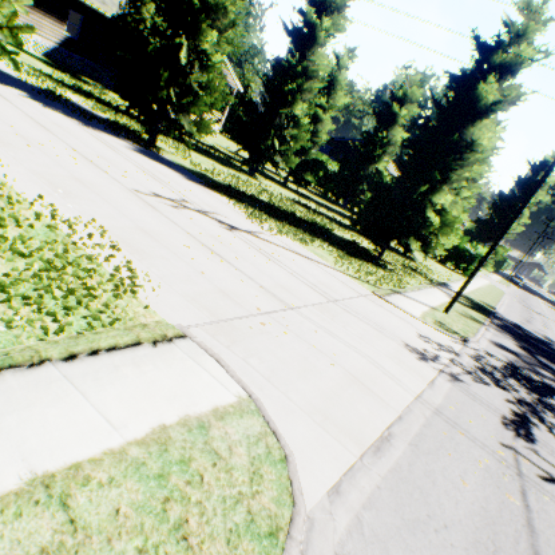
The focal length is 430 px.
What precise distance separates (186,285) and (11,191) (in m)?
3.64

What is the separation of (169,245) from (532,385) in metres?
12.6

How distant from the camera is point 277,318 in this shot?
28.3ft

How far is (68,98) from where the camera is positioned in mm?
21022

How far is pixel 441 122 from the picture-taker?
832 inches

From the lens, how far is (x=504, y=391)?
39.0ft

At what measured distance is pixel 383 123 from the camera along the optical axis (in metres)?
39.1

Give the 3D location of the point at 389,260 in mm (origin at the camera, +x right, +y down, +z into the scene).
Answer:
(6405, -825, 24988)

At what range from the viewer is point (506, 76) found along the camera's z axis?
2009 cm

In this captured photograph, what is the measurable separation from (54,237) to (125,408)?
420 cm

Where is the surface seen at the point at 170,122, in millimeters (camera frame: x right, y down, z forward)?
(-4670, -6575, 19537)

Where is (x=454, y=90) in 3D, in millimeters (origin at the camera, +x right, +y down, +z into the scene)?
(7674, -7968, 20140)

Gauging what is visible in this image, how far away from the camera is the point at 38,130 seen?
42.6ft

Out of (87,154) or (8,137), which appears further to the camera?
(87,154)

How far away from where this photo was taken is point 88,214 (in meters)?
8.86

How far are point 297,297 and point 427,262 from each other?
2642 cm

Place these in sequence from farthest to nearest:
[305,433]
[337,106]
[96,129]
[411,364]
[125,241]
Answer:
[337,106] > [96,129] > [411,364] > [125,241] > [305,433]

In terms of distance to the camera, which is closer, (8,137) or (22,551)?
(22,551)

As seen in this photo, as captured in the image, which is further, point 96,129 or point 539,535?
point 96,129

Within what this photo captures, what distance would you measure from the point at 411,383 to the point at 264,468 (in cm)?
542

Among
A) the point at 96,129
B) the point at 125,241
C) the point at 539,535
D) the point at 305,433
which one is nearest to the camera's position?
the point at 305,433

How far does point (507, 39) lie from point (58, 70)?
25622mm

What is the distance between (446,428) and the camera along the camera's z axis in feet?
25.2
